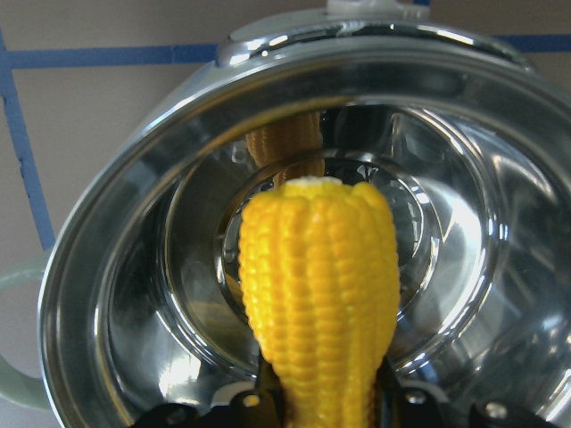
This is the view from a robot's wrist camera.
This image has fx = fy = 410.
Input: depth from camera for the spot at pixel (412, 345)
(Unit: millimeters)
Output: 259
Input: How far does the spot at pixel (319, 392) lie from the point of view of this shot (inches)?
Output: 5.1
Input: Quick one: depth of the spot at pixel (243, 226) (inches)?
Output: 5.3
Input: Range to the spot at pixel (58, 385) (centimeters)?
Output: 15.0
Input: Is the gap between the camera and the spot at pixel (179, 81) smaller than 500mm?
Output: Yes
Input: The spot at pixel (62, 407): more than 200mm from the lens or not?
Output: No
